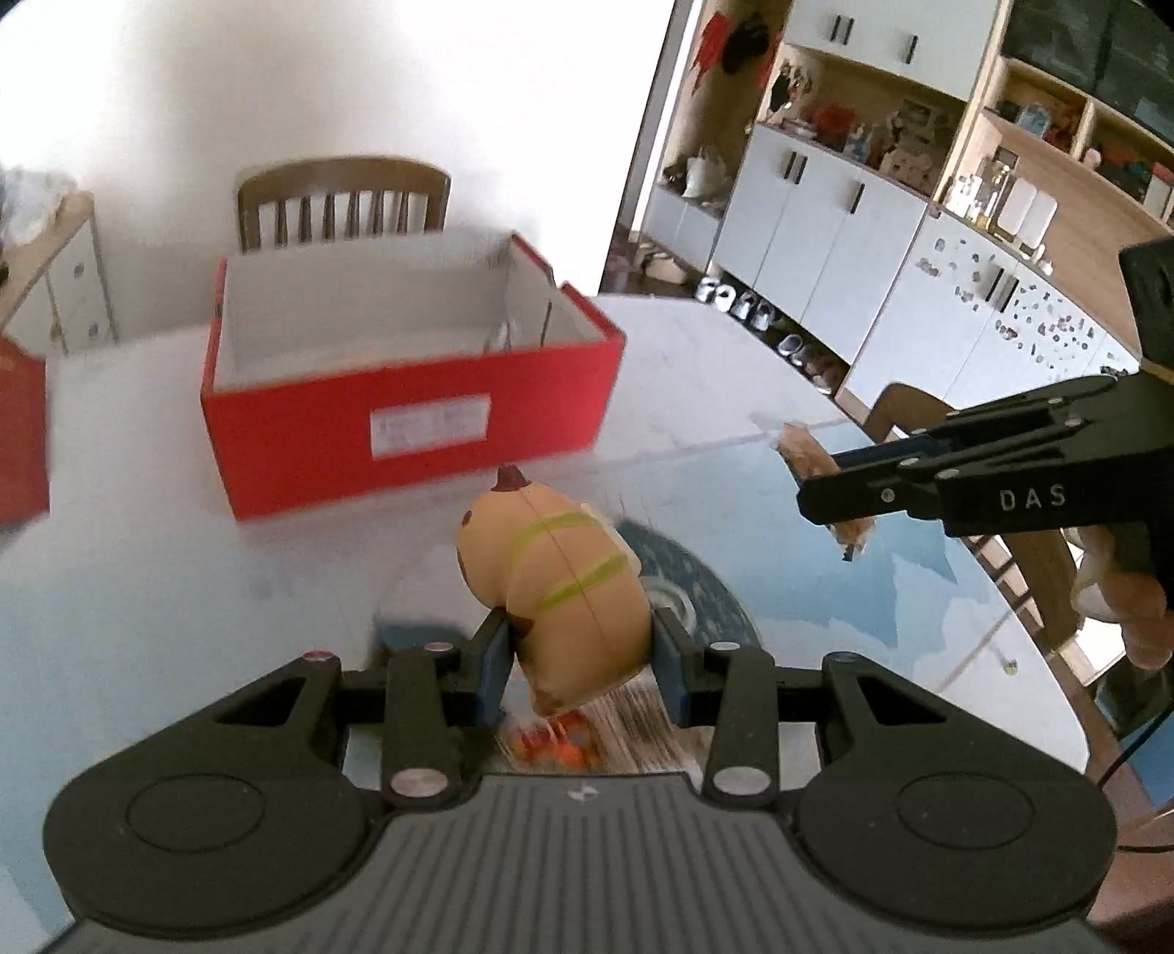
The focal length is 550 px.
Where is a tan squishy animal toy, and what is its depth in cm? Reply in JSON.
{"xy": [558, 580], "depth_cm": 13.9}
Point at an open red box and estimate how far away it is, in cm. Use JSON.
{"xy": [412, 412], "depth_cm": 32.7}
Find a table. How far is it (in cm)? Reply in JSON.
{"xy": [147, 580], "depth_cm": 26.9}
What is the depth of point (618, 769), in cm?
23.7
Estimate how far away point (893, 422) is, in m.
0.70
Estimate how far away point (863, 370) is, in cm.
204.1
